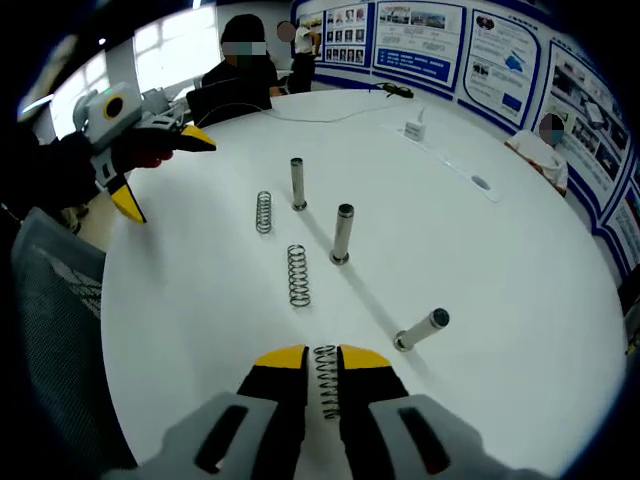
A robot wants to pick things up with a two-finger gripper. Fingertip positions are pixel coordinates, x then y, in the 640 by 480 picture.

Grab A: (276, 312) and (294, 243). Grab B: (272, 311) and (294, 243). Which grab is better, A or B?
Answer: A

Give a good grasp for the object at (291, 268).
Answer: [[289, 236], [306, 325]]

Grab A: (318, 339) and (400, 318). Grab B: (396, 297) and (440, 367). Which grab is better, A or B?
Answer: B

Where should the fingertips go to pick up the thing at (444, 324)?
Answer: [[405, 315], [430, 351]]

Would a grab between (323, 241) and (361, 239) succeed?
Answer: Yes

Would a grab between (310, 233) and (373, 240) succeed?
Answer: Yes

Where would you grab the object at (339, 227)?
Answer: [[307, 245], [375, 232]]

